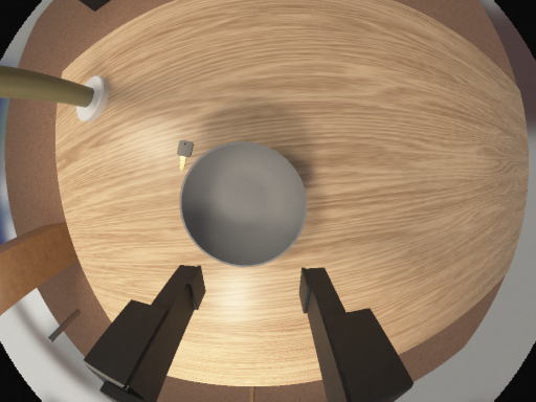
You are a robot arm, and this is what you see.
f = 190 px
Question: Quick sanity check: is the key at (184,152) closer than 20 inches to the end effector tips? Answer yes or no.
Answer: Yes.

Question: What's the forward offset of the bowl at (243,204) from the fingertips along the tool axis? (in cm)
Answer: Still 15.2 centimeters.

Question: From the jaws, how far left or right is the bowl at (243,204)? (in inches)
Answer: Approximately 0.9 inches to the left.

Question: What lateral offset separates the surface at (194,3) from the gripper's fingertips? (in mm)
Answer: Close to 120 millimeters to the left.

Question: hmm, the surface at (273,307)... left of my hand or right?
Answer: Confirmed: right.

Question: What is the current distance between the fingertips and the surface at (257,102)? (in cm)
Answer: About 21.7 centimeters from the surface at (257,102).

